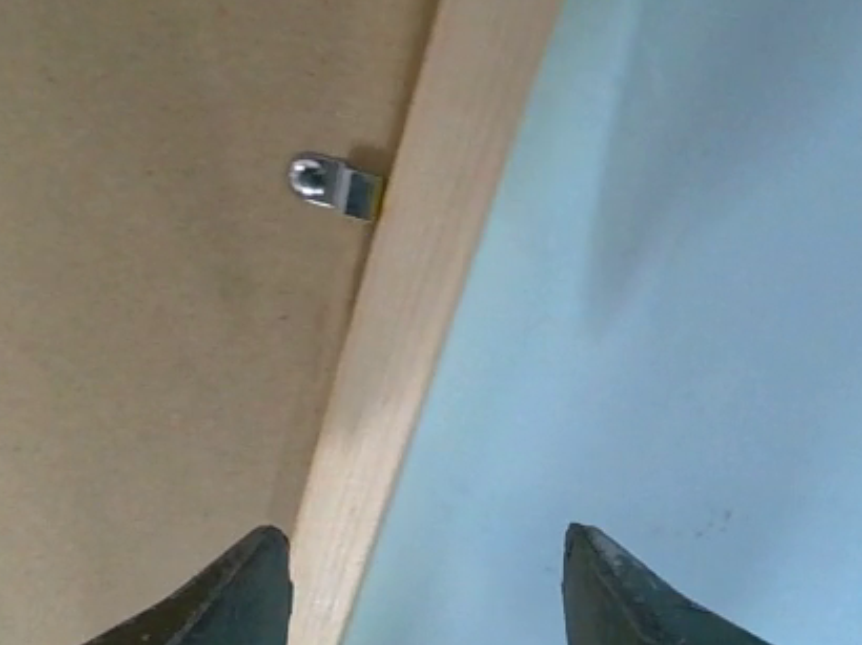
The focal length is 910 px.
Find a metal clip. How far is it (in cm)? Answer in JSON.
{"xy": [333, 188], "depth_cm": 14.5}
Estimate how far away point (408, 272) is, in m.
0.148
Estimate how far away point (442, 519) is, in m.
0.187
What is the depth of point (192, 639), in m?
0.094
